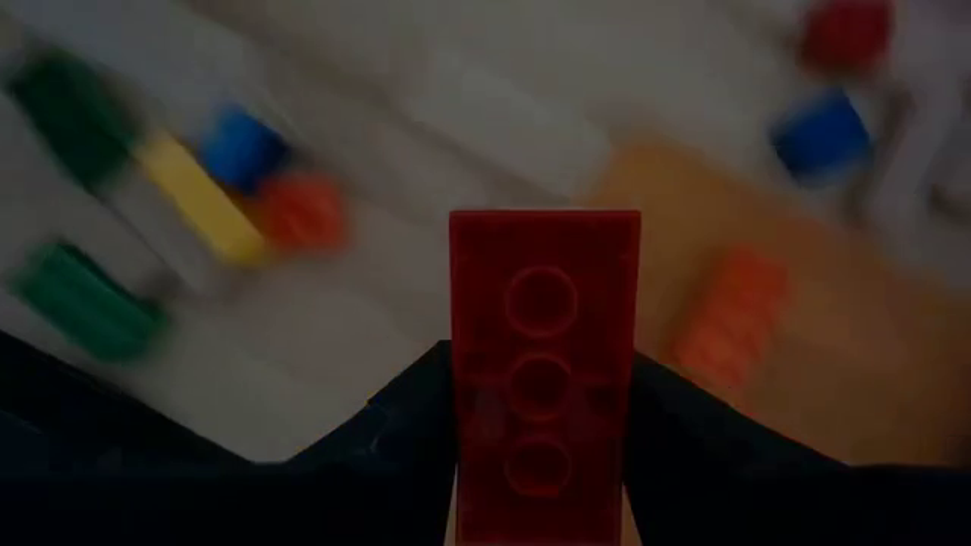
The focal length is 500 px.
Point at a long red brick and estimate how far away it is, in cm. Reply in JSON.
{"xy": [542, 304], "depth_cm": 8.4}
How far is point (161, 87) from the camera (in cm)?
25.9
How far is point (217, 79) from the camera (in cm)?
26.0
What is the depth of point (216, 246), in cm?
22.8
